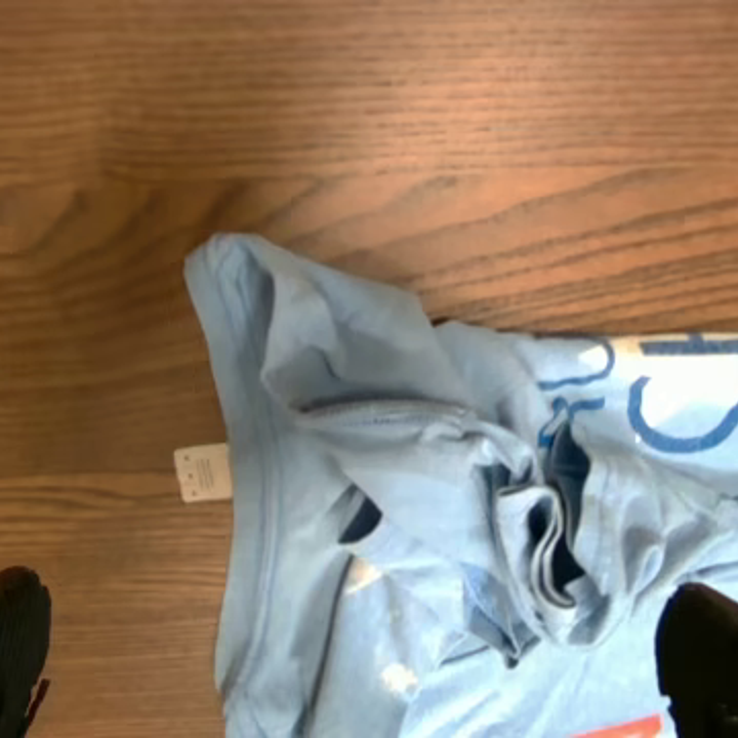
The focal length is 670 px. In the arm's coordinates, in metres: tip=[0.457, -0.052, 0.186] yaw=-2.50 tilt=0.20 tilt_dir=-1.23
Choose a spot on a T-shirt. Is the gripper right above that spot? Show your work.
T-shirt: pixel (562, 472)
Spot straight below the gripper: (330, 333)
Gap right in the image ≈ 0.101 m
Gap up in the image ≈ -0.060 m
Image right, in the arm's axes = (cos(yaw), sin(yaw)) = (cos(-2.50), sin(-2.50)) = (-0.801, -0.598)
Image up, in the arm's axes = (-sin(yaw), cos(yaw)) = (0.598, -0.801)
Move = gap right × image right + gap up × image up = 0.101 × (-0.801, -0.598) + (-0.060) × (0.598, -0.801) = (-0.117, -0.012) m
New position = tip + move = (0.457, -0.052) + (-0.117, -0.012) = (0.340, -0.064) m
Length of the move = √((-0.117)² + (-0.012)²) = 0.118 m
Lined up (within 0.02 m)? 0.118 ≥ 0.02, so no
